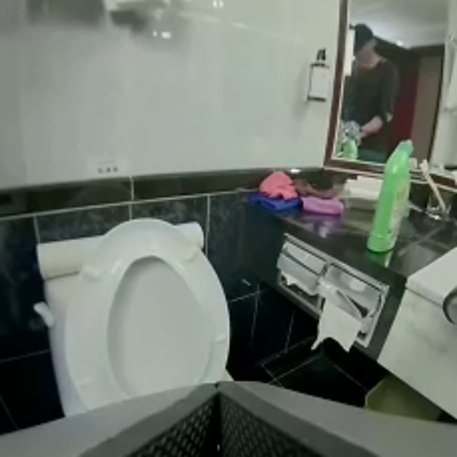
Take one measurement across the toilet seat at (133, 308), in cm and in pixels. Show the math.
True span ≈ 33.1 cm
Opposite edges: (62, 325), (222, 289)
Span in pixels = √((222 − 62)² + (325 − 289)²) = 164 px
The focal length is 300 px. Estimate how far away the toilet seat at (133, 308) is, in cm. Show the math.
Distance = focal length × true span / span in pixels = 300 × 33.1 / 164 = 60.5 cm
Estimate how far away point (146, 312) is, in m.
0.614
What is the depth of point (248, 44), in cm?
75.3
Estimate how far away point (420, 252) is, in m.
0.628
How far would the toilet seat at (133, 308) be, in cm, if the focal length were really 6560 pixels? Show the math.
Distance = focal length × true span / span in pixels = 6560 × 33.1 / 164 = 1324.0 cm
